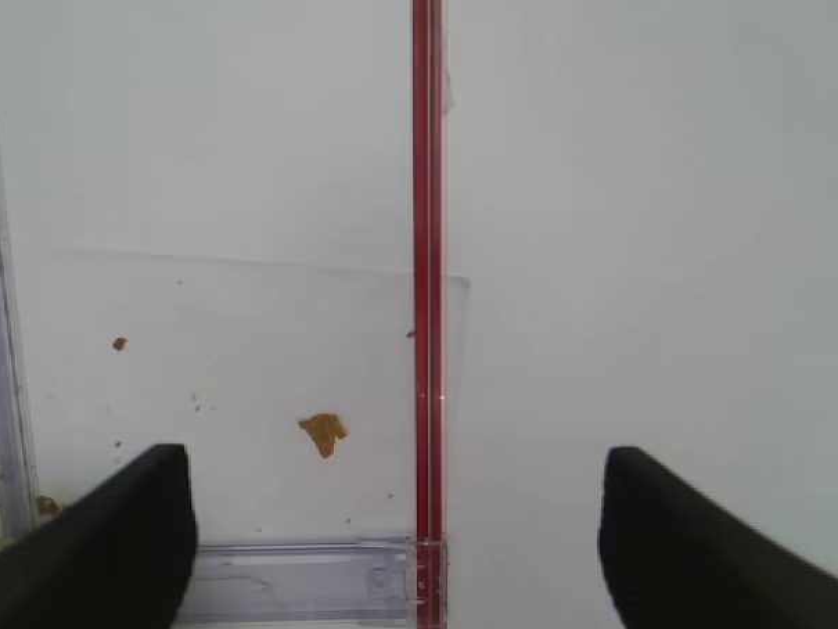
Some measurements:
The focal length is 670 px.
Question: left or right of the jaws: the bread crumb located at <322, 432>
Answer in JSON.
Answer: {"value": "left"}

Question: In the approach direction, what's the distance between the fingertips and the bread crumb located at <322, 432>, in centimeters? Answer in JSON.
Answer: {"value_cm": 13.3}

